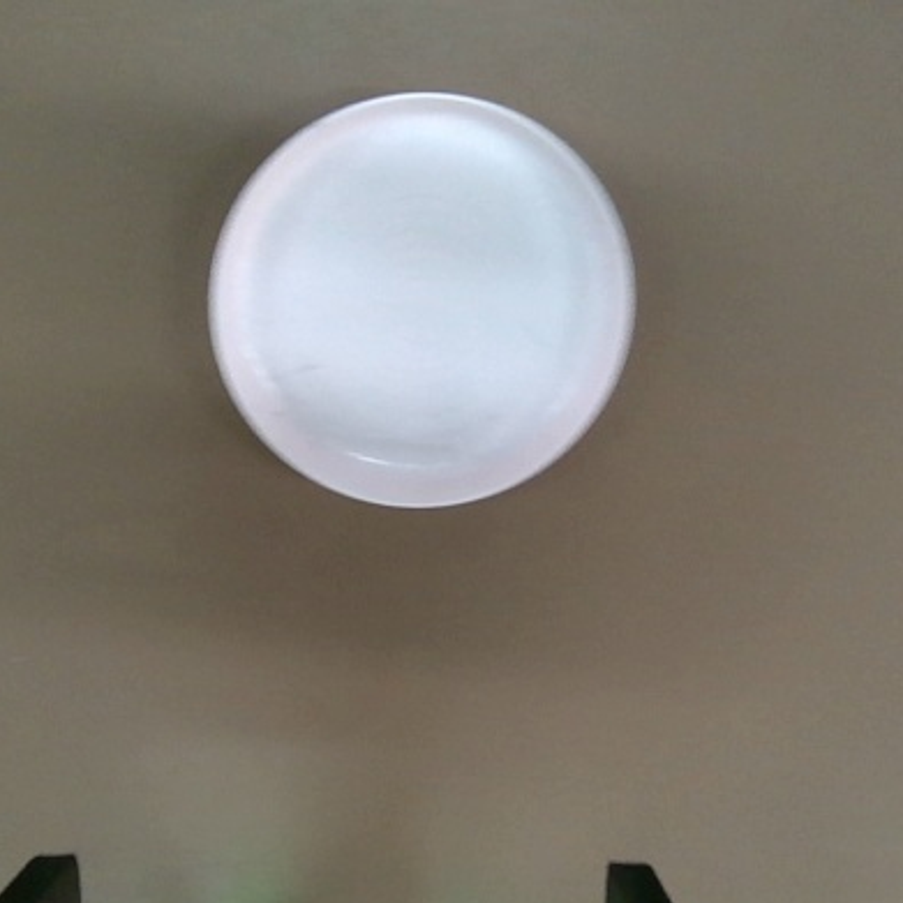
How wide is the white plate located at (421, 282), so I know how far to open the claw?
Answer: 18.5 centimeters
